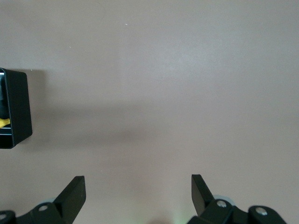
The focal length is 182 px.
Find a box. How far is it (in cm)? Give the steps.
Location: (16, 107)
Edges: (16, 71), (16, 145)
Apparent size = 145 - 71 = 74 px
Real size ≈ 22.9 cm
Distance = focal length × real size / apparent size = 182 × 22.9 / 74 = 56.3 cm
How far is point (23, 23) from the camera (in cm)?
57.8
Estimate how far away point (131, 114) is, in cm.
62.5
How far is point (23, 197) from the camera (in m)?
0.693
